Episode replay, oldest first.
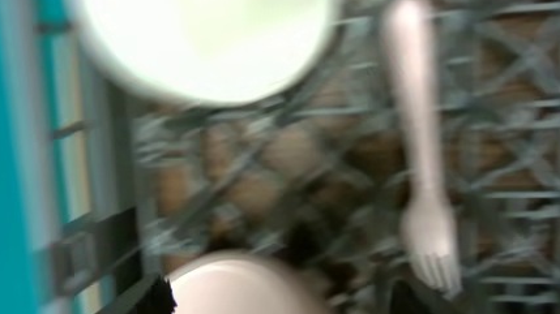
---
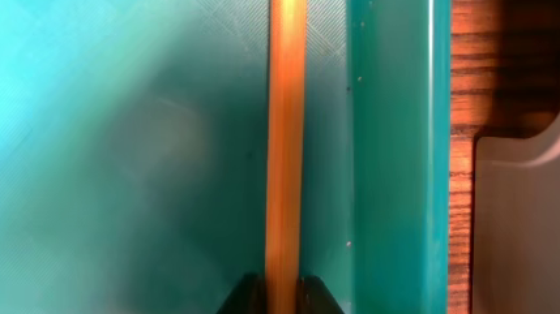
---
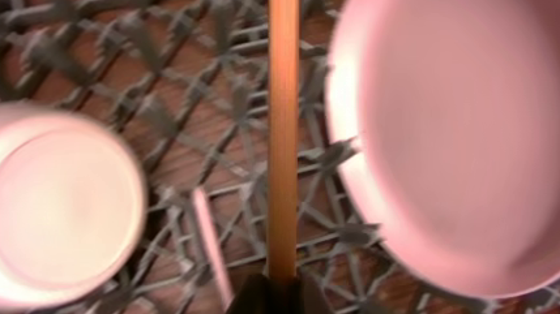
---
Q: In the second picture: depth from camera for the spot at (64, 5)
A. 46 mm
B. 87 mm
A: B
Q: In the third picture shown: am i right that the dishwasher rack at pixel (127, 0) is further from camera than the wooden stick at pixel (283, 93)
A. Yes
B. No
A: A
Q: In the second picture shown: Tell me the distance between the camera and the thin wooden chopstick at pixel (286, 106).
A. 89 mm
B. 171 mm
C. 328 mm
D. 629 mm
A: A
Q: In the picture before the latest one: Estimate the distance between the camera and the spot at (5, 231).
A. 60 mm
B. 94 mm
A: B
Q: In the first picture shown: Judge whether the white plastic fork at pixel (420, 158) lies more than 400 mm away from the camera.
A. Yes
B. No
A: B
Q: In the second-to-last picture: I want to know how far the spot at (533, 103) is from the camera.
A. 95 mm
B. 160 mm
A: A
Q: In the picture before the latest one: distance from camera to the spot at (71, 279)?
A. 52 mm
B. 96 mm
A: B
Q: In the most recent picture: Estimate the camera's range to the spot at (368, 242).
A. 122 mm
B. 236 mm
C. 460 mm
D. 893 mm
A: B
